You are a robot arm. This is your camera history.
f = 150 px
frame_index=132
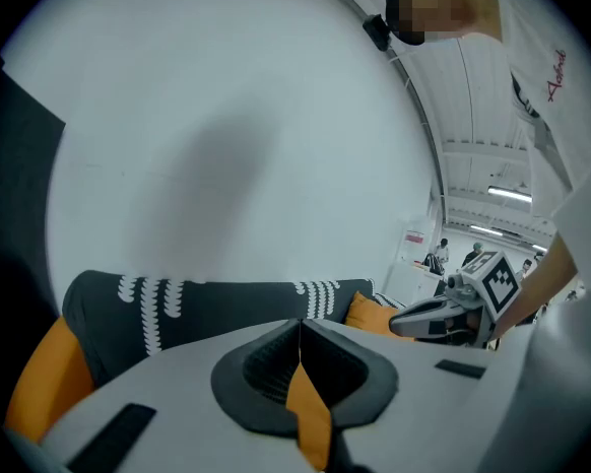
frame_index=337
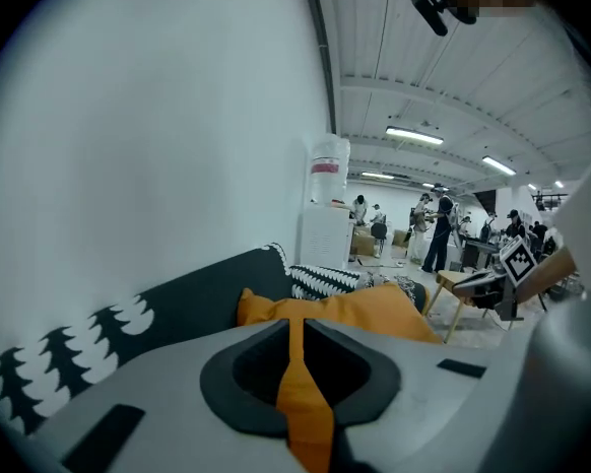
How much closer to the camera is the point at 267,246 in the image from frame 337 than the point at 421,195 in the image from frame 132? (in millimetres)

1215 mm

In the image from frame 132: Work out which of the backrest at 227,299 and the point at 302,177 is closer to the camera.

The backrest at 227,299

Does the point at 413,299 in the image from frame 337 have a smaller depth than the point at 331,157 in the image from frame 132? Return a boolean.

True

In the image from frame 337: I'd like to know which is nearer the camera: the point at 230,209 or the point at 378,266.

The point at 230,209

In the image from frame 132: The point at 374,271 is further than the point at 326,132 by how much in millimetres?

548 mm

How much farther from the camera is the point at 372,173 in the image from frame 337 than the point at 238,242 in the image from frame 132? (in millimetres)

4280 mm

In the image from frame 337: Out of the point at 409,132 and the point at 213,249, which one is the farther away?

The point at 409,132

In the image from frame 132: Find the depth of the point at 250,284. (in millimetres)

532 mm

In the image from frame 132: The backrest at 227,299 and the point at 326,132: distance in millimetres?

778 mm

